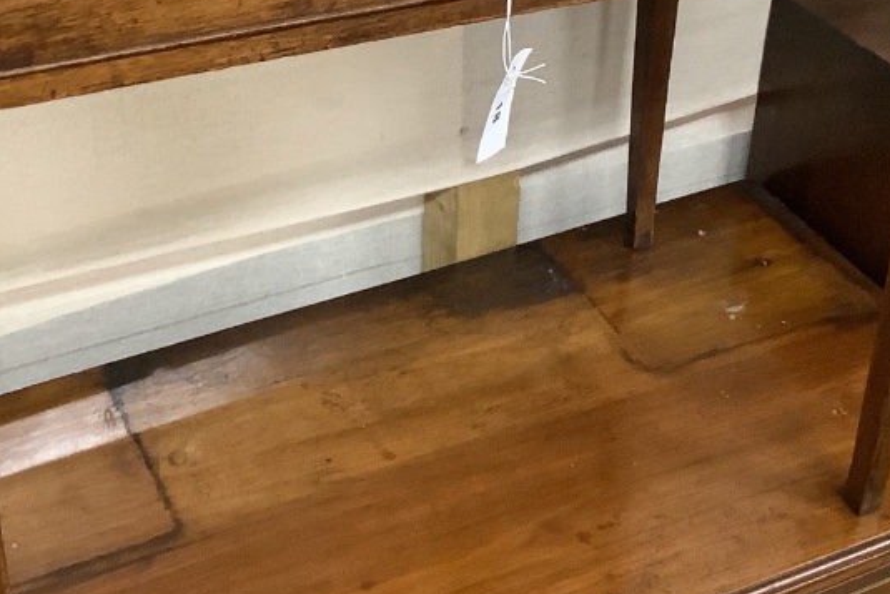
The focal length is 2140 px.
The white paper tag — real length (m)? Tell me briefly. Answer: Around 0.07 m, longest side.
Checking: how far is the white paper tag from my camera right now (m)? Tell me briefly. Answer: 1.25 m from the camera.
